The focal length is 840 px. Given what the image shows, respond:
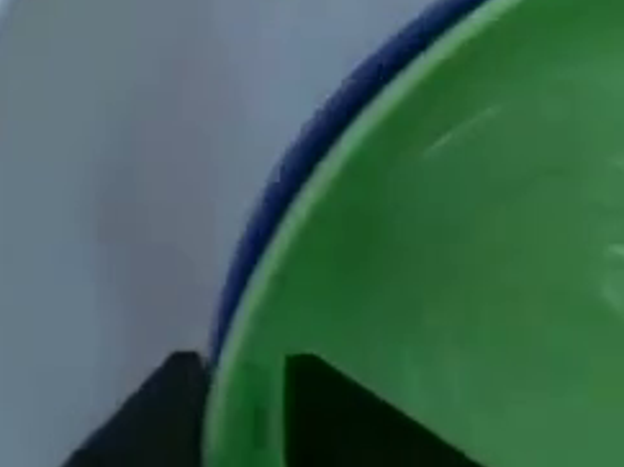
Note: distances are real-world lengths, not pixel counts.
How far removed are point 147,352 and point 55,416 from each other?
24 millimetres

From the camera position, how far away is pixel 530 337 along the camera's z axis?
14.6 centimetres

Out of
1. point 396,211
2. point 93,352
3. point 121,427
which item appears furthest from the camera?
point 93,352

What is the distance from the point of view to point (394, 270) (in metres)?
0.14

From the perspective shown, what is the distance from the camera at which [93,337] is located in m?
0.16

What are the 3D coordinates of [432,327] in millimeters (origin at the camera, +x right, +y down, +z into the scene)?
(19, 15, 141)

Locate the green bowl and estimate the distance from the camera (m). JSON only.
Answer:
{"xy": [589, 255], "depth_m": 0.144}

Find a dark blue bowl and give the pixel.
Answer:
[383,75]

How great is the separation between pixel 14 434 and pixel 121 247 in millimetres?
46

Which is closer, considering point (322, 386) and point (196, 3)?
point (322, 386)

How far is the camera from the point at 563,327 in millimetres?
147

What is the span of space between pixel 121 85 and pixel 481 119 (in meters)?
0.06

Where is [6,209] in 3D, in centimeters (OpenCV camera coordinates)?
(-5.6, -0.5, 14.7)

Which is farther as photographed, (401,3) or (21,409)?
(21,409)

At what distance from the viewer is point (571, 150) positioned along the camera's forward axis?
137mm

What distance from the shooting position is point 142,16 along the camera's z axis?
13.8 centimetres

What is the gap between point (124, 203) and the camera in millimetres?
149

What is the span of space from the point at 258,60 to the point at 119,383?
0.07m

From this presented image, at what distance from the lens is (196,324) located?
6.15 inches
